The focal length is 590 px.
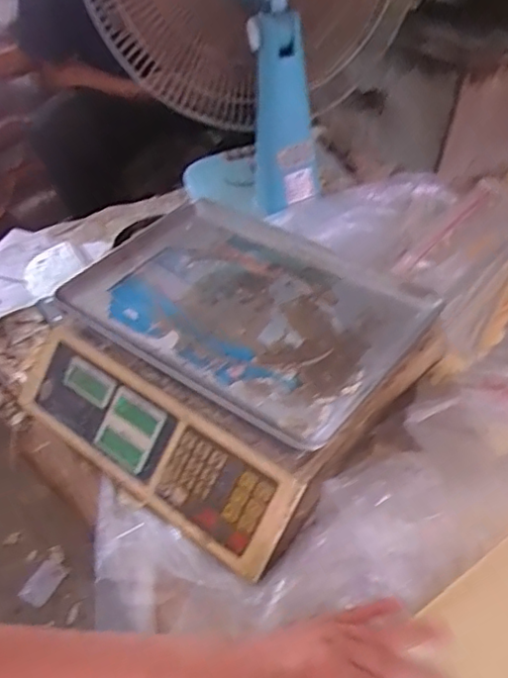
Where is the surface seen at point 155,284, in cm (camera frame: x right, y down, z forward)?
(-10.3, -5.5, 63.6)

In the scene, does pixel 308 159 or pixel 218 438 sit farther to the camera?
pixel 308 159

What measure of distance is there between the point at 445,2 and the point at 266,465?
127.0 cm

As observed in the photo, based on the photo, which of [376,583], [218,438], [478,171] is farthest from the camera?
[478,171]

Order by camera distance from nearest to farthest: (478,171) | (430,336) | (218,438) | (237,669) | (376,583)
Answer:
(237,669) < (376,583) < (218,438) < (430,336) < (478,171)

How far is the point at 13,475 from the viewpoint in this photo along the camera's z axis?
115.5cm

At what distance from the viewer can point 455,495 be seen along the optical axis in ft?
1.67

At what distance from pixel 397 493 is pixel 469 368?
232 millimetres

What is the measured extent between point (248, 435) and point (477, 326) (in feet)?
1.07

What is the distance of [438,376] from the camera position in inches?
25.44

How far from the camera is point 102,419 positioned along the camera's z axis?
0.58 m

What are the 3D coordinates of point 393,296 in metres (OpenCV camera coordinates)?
(0.140, -0.040, 0.596)

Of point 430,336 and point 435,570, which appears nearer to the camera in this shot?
point 435,570

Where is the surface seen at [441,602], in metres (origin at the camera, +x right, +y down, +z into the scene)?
(0.155, 0.218, 0.460)

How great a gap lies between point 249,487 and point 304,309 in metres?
0.19

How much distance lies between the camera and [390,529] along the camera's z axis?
1.552 ft

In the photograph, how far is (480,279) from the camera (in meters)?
0.71

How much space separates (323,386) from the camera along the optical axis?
1.694 feet

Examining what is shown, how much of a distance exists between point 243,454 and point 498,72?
0.60 metres

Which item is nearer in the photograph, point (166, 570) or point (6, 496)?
point (166, 570)

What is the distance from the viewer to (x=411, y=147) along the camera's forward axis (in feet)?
2.88

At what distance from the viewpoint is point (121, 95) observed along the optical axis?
4.523ft

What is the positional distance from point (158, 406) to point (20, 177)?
4.079 ft
